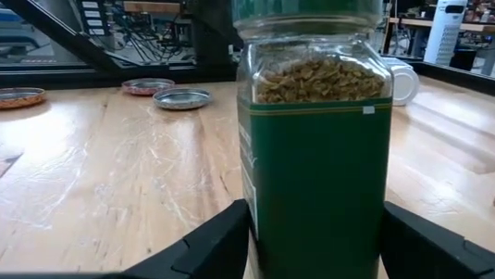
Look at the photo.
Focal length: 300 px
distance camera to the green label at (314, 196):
87 mm.
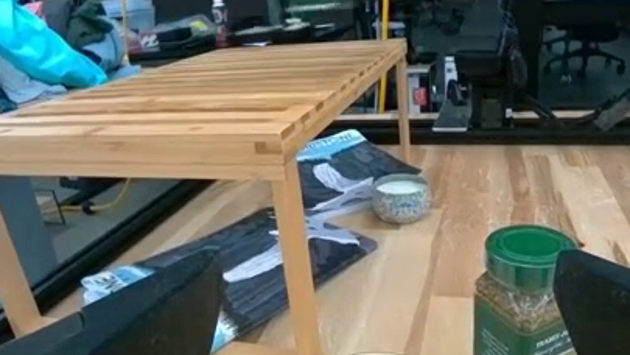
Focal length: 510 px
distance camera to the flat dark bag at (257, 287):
411 mm.
